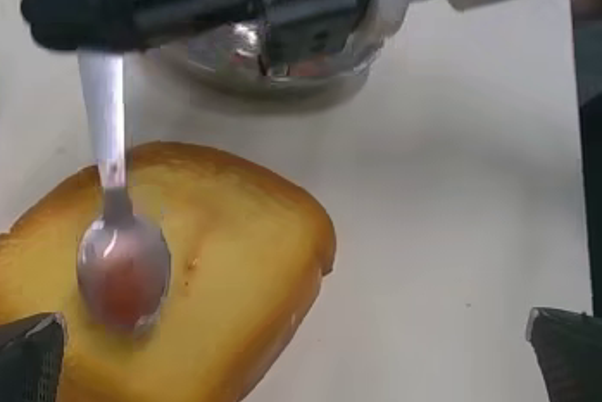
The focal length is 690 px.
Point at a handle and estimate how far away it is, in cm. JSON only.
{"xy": [99, 69], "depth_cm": 21.7}
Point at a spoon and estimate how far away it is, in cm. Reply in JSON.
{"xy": [123, 264], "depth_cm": 20.1}
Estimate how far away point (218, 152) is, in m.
0.29
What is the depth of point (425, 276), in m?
0.28
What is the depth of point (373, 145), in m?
0.34
